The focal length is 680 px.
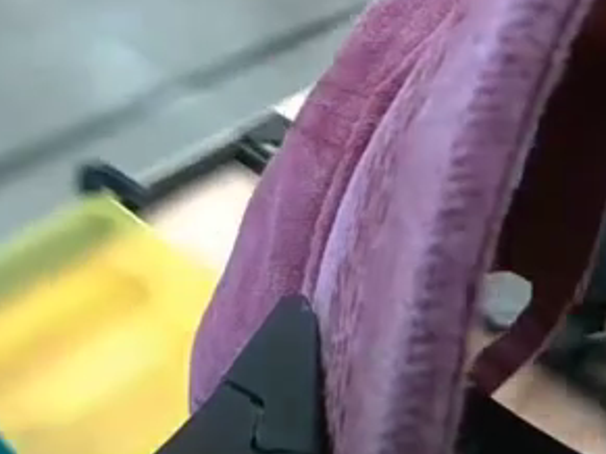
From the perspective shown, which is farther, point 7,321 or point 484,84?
point 7,321

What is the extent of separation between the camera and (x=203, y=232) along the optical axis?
643mm

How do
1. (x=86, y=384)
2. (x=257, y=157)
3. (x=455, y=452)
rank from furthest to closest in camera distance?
(x=257, y=157), (x=86, y=384), (x=455, y=452)

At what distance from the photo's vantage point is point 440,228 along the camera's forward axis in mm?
63

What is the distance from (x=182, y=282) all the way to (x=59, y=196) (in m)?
1.42

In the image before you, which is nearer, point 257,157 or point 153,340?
point 153,340

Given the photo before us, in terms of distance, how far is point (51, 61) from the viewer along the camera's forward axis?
7.608 feet

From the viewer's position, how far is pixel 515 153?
0.06 m

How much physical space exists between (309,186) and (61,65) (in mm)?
2412

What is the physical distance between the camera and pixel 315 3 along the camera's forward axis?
2889 mm

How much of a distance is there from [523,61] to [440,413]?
3.3cm

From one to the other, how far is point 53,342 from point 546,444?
0.52 metres

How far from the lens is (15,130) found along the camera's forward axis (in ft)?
6.68

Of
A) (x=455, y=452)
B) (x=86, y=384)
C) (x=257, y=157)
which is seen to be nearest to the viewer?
(x=455, y=452)

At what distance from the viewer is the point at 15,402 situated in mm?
489

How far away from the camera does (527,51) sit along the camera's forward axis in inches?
2.50

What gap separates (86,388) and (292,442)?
48.4cm

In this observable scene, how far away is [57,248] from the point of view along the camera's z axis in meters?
0.56

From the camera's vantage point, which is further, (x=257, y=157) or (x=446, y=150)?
(x=257, y=157)

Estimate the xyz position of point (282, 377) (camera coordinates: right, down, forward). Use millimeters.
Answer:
(-3, 17, 78)

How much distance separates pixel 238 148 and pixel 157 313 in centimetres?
22.6

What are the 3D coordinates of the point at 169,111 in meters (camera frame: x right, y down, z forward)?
(-0.445, -0.383, 2.211)

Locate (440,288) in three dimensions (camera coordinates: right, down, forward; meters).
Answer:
(0.012, 0.006, 0.062)
